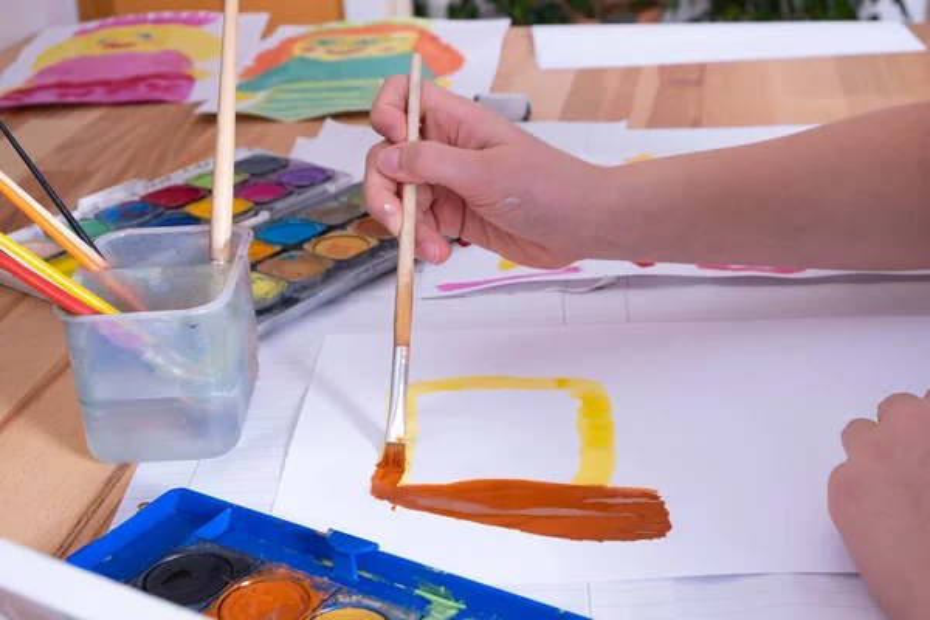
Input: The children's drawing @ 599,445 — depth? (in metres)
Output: 0.628
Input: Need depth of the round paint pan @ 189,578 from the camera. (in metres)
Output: 0.557
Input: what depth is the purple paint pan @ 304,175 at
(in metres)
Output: 0.838
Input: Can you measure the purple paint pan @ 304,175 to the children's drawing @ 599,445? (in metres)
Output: 0.271
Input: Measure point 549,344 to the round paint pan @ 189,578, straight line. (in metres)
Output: 0.202
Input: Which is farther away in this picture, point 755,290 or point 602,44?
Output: point 602,44
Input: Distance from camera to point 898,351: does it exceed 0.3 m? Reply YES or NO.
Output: YES.
